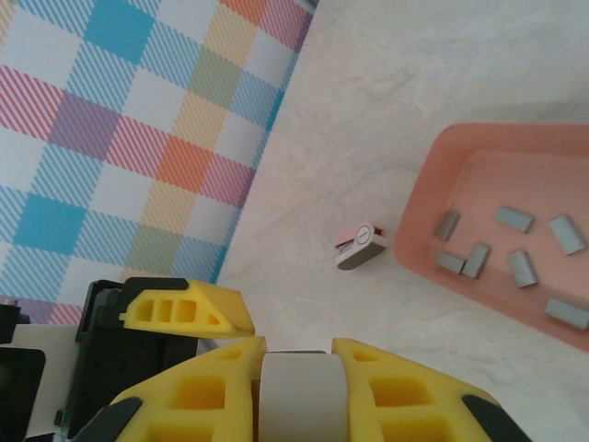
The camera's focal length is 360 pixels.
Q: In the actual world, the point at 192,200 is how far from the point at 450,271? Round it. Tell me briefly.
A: About 53 cm.
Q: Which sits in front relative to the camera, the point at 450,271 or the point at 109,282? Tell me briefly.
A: The point at 109,282 is closer to the camera.
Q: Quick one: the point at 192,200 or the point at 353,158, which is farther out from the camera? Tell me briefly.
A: That's the point at 192,200.
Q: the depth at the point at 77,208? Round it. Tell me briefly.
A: 62 cm, roughly.
